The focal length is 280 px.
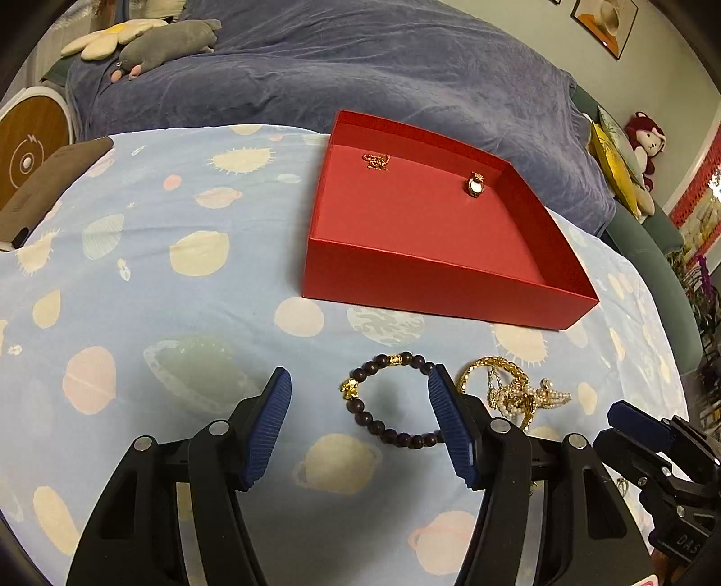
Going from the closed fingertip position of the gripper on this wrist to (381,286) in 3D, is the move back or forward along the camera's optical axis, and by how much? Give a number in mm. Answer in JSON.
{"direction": "forward", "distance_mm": 32}

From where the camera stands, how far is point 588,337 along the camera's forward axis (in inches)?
9.11

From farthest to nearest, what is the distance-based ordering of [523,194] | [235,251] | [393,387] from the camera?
[523,194]
[235,251]
[393,387]

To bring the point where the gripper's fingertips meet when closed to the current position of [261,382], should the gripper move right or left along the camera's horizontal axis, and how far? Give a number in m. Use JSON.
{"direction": "left", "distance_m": 0.052}

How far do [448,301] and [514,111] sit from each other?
3.922 ft

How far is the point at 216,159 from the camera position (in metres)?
0.234

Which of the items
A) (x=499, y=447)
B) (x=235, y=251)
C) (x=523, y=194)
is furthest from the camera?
(x=523, y=194)

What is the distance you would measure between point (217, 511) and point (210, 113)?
866 millimetres

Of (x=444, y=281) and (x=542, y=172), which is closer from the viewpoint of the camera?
(x=444, y=281)

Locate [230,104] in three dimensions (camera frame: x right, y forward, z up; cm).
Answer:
(-36.1, 55.6, 54.1)

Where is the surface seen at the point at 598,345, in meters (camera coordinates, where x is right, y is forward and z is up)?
(0.267, 0.229, -0.048)

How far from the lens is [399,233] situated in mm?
232

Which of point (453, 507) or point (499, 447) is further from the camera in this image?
point (453, 507)

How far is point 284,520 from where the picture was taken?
0.098m

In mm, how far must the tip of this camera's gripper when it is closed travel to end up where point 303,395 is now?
34

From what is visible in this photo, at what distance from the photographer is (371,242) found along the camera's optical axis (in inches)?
8.50

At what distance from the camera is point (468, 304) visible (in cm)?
18.0

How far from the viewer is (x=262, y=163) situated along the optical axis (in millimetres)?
245

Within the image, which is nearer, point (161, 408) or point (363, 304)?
point (161, 408)

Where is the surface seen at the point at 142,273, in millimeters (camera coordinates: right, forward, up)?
(-148, 145, 20)

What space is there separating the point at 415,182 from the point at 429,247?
10.8cm

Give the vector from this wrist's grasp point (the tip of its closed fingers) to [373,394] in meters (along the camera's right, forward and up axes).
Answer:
(0.007, 0.018, -0.015)

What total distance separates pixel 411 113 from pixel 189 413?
0.797 metres

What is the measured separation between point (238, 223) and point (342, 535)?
0.212m

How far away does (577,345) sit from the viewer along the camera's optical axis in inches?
8.58

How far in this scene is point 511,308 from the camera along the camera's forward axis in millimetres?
184

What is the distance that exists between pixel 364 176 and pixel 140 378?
269mm
